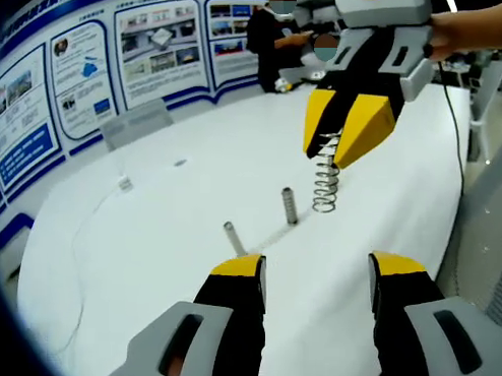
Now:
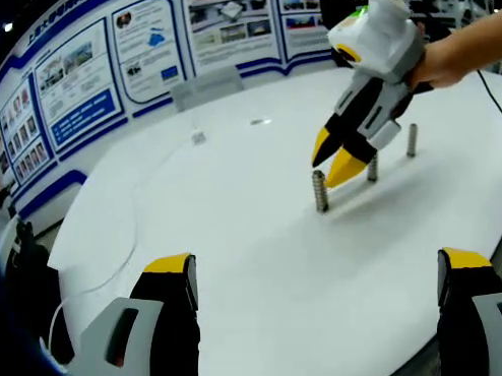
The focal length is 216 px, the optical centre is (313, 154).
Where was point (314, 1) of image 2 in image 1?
[242, 25]
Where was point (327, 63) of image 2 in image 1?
[254, 88]
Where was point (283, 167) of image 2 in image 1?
[204, 214]
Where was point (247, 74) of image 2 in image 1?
[176, 105]
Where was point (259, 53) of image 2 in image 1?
[188, 82]
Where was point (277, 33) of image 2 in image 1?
[206, 60]
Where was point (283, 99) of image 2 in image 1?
[206, 133]
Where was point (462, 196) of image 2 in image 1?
[392, 226]
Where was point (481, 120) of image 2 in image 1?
[409, 136]
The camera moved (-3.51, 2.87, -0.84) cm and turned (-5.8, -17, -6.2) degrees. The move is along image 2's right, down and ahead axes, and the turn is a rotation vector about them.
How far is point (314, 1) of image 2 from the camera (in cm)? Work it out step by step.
In image 1: (242, 25)
Lens distortion: too large to triangulate
Estimated depth ≈ 210.0 cm
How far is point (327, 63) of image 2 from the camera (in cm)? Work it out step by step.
In image 1: (254, 88)
Lens distortion: too large to triangulate
Estimated depth ≈ 254.1 cm
